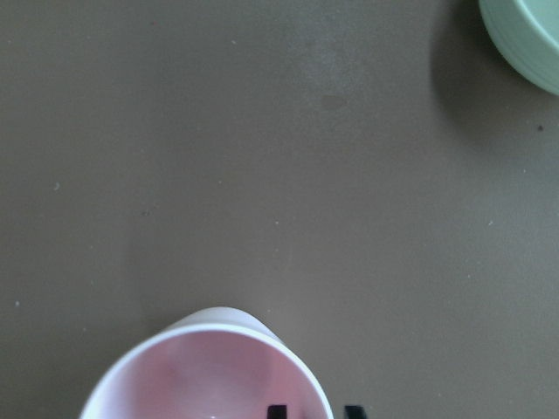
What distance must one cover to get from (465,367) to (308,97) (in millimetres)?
159

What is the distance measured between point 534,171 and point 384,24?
111mm

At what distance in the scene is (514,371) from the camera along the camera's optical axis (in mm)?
202

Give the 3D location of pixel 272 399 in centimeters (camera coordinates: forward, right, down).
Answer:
(19.7, -0.4, 9.3)

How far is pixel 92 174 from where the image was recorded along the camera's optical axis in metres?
0.21

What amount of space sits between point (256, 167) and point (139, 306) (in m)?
0.09

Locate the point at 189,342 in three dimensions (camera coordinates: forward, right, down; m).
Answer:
(0.197, -0.045, 0.066)

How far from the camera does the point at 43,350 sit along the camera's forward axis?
20.1 cm

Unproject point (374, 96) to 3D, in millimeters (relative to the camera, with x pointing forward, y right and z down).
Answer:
(215, 50, -59)

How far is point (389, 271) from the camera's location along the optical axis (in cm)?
20.6

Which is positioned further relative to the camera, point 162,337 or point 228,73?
point 228,73

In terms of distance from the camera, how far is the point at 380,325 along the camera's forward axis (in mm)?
203

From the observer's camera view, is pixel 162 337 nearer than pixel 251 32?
Yes

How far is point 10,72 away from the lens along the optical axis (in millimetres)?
214

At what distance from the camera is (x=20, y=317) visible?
0.20 metres

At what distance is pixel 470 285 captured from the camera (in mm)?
206

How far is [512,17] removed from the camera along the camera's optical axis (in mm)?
165

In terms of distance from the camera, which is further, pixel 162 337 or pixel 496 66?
pixel 496 66

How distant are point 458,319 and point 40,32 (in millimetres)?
266

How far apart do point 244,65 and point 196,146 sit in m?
0.05

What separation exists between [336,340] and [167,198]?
0.369 ft
